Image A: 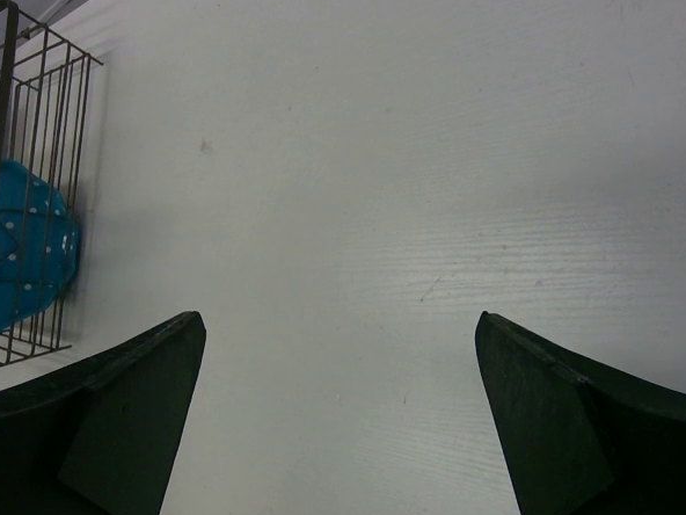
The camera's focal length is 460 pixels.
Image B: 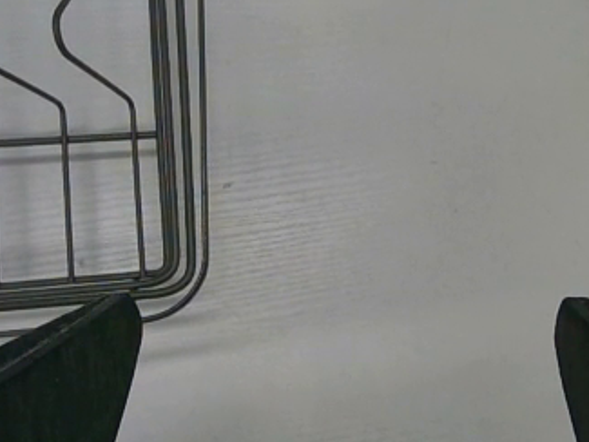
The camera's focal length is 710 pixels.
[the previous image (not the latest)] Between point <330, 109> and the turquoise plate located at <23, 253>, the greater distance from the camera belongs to the turquoise plate located at <23, 253>.
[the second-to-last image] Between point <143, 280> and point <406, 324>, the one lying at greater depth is point <143, 280>.
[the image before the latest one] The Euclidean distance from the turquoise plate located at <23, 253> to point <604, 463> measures 59.6 cm.
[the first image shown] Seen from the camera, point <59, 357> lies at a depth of 55.6 cm.
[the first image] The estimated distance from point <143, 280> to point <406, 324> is 30.7 cm.
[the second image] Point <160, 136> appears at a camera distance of 34.4 cm.
